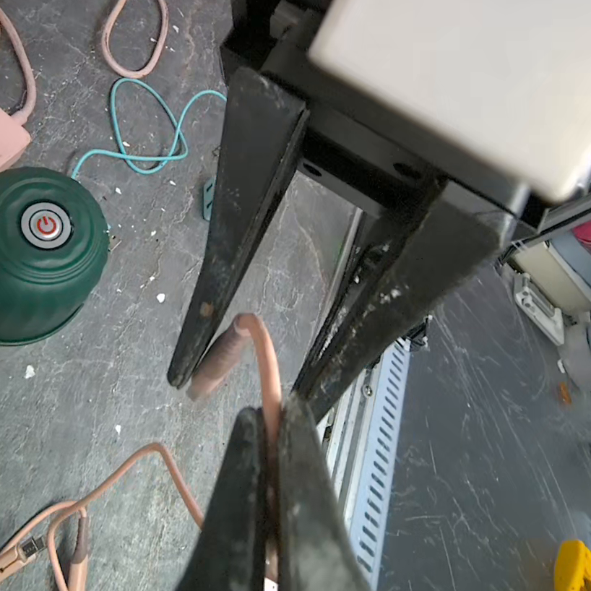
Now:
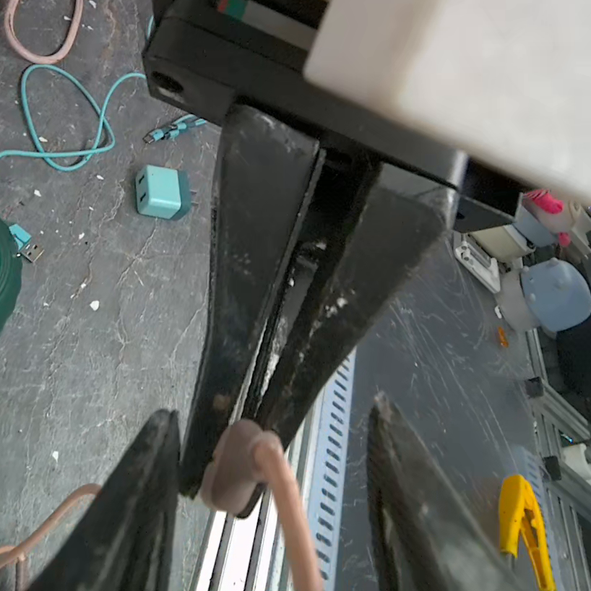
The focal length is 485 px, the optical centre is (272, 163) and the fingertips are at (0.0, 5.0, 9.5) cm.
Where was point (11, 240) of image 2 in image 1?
[103, 218]
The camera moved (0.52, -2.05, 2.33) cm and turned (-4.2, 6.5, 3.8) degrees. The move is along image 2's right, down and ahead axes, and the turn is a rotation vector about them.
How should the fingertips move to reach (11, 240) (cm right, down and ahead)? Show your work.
In image 1: (103, 218)
Lens distortion: small
With the camera's turn undone = (103, 218) rotated by (4.2, -6.5, -3.8) degrees = (43, 197)
Disparity in y = 197 - 240 = -43 px
Pixels from centre = 197 - 163 = 34 px
Depth = (focal length * move down - pixels from centre * move ahead) / disparity = (485 * (-2.05) - 34 * 2.33) / (-43) = (-994.25 - 79.22) / (-43) = -1073.47 / (-43) = 25.0 cm
Right of the camera ≈ -13.5 cm
Down from the camera ≈ 3.7 cm
From the fingertips = (right, down, depth) - fingertips = (-13.5, 3.7, 25.0) - (0.0, 5.0, 9.5) = (-13.5, -1.3, 15.5) cm
Would the fingertips close on that exact spot? no
